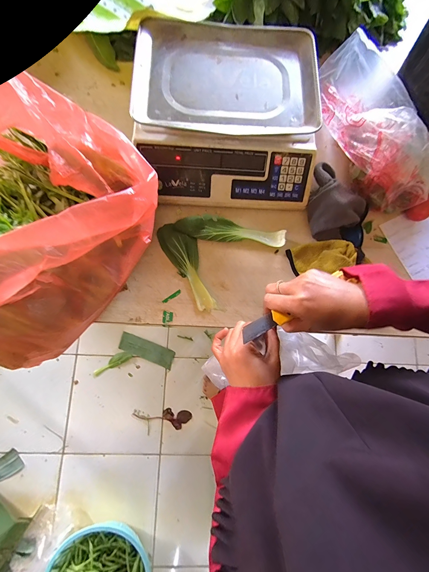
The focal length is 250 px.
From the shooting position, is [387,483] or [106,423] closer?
[387,483]

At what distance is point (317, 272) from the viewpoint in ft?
0.994

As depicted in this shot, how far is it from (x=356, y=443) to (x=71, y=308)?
0.367 metres

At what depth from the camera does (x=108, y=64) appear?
575 mm

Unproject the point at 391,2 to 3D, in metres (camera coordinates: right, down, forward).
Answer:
(0.421, -0.674, 0.604)

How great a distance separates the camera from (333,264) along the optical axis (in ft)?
1.571

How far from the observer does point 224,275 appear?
491 mm

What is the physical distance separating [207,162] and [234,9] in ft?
1.289

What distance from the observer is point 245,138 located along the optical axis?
0.457 metres

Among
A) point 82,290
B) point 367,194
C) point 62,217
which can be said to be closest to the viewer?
point 62,217

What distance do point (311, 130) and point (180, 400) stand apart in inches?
42.63

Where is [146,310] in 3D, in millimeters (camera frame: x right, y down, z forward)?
(-126, 45, 469)

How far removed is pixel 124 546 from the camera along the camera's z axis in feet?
3.023

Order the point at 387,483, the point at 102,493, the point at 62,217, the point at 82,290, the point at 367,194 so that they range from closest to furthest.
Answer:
the point at 387,483, the point at 62,217, the point at 82,290, the point at 367,194, the point at 102,493

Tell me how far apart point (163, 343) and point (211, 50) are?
1014mm

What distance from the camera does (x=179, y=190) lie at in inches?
19.42

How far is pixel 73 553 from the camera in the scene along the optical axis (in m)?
0.893

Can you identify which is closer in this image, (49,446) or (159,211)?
(159,211)

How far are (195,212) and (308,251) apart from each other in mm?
241

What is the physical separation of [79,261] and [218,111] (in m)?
0.354

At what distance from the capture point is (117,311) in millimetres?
464

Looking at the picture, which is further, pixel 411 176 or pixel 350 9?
pixel 350 9

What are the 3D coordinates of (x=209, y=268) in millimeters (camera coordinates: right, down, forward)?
(-10, -34, 493)
